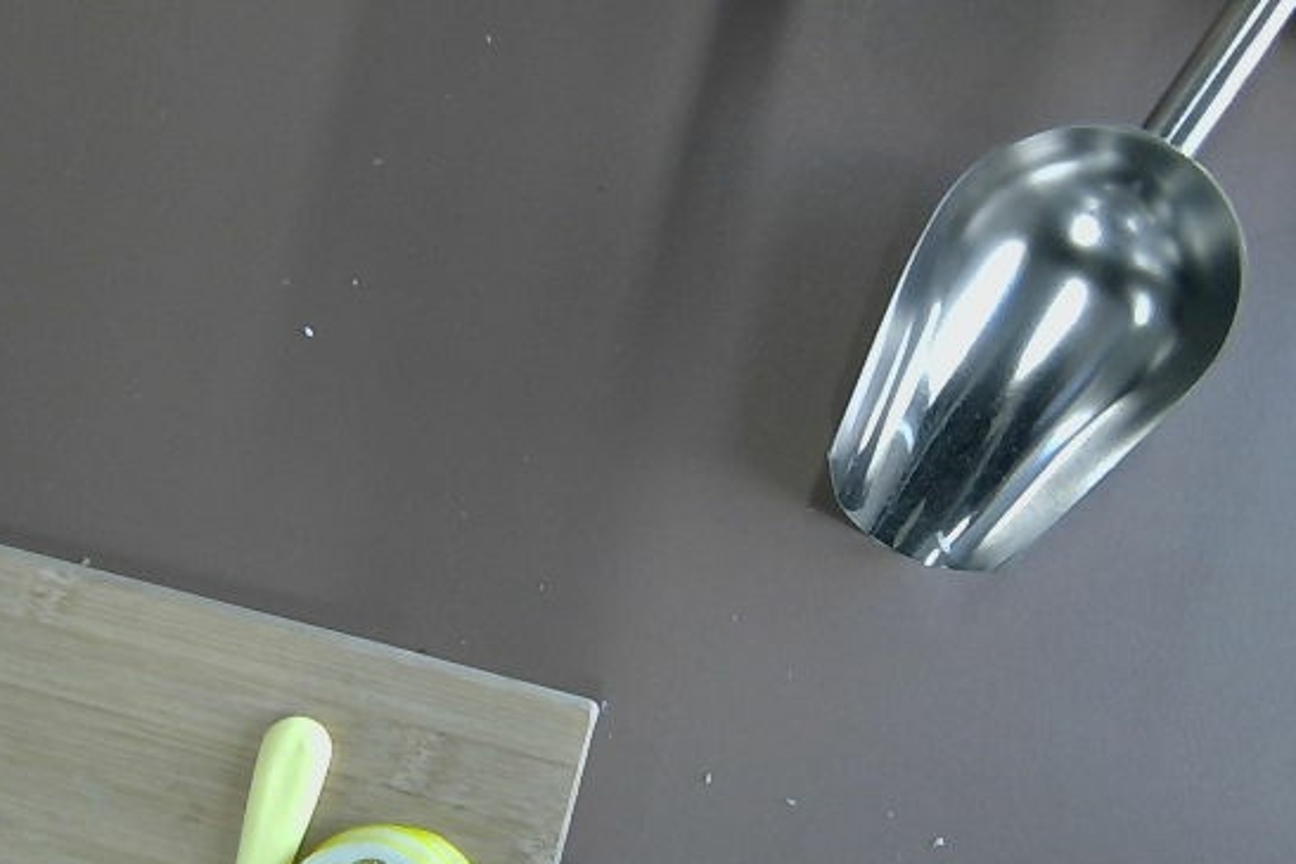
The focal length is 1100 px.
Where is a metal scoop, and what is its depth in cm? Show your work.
Position in the image: (1072, 280)
Opposite edges: (1022, 143), (1221, 342)
Size in the image = sqrt((1221 - 1022)^2 + (342 - 143)^2) = 281 px
Physical size ≈ 8.7 cm
Depth = focal length * physical size / size in the image = 1100 * 8.7 / 281 = 34.1 cm
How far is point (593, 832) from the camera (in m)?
0.375
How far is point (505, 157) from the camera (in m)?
0.380
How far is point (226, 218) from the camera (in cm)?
38.1
